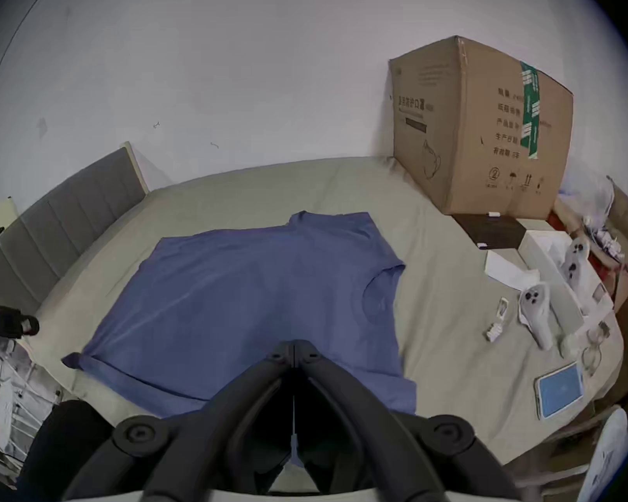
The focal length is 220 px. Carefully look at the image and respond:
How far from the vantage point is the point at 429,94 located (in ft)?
1.697

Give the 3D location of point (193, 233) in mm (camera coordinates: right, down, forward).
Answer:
(-373, -57, 617)

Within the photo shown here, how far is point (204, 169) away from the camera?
1.102m

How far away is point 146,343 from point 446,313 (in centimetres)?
55.4

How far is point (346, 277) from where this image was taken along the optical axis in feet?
1.385

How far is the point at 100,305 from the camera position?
1.290 feet

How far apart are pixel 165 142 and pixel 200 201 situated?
0.593m

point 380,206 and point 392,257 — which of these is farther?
point 380,206

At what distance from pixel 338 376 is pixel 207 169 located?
130.0 cm

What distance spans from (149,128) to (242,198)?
2.848 ft

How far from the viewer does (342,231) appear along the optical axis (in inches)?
21.06

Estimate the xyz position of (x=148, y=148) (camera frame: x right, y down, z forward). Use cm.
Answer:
(-98.2, -63.1, 98.5)

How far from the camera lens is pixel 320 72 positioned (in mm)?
797

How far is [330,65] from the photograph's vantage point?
2.543 ft

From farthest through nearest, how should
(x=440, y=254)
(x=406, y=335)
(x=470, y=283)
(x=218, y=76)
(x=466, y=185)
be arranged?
1. (x=218, y=76)
2. (x=466, y=185)
3. (x=440, y=254)
4. (x=470, y=283)
5. (x=406, y=335)

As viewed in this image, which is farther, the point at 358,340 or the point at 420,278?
the point at 420,278

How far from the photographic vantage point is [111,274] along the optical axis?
0.496m

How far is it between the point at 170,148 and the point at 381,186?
3.767 ft

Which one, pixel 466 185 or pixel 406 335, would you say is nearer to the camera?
pixel 406 335

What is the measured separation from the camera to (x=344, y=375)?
0.077 m

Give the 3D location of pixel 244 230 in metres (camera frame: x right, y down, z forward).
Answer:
(-0.191, -0.059, 0.588)

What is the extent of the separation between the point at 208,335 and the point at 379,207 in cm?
54.4

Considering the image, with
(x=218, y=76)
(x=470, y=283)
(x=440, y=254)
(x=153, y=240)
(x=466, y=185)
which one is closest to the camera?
(x=470, y=283)
